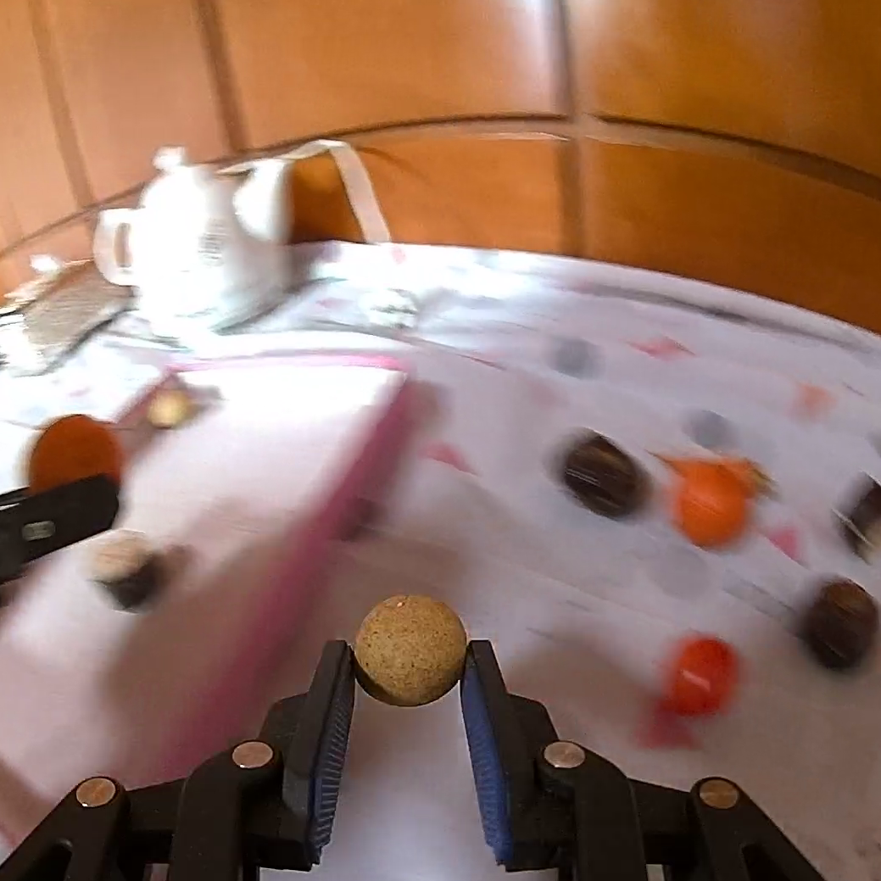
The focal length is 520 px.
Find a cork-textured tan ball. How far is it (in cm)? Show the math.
Location: (411, 649)
Opposite edges: (352, 651), (468, 651)
Size in pixels = 468 - 352 = 116 px
Physical size ≈ 2.6 cm
Depth = focal length * physical size / size in pixels = 520 * 2.6 / 116 = 11.7 cm
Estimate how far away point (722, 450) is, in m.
0.26
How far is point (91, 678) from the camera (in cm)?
19.7
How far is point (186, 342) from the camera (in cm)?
46.5
